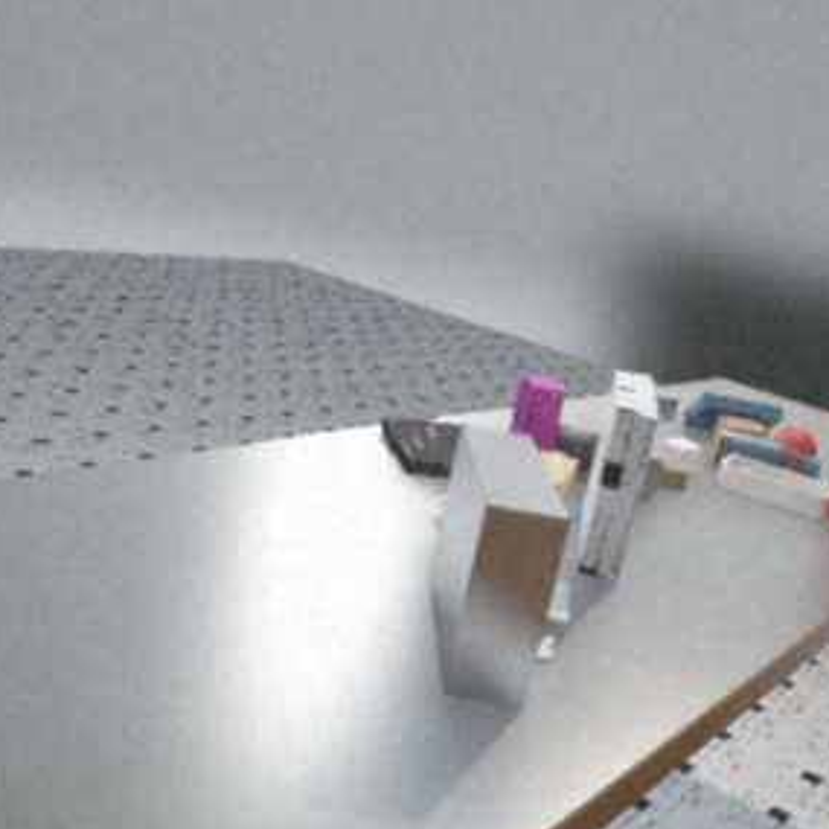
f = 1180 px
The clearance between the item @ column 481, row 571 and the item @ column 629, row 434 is 10 centimetres.
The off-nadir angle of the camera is 76 degrees.
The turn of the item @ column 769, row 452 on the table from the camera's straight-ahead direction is 80 degrees.
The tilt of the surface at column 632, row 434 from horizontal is 90 degrees.
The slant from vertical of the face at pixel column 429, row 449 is 75 degrees.
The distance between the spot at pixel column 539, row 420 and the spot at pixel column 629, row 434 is 31 centimetres.
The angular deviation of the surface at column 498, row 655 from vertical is 0 degrees.
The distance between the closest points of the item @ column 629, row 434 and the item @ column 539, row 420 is 13 centimetres.
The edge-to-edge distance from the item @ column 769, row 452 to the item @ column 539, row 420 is 24 centimetres.
